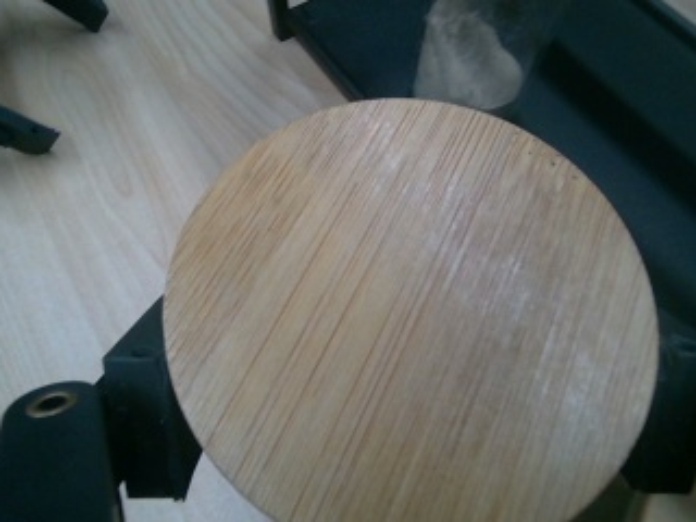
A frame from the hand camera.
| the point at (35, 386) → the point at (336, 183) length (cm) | 20.6 |
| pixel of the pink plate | no pink plate visible |
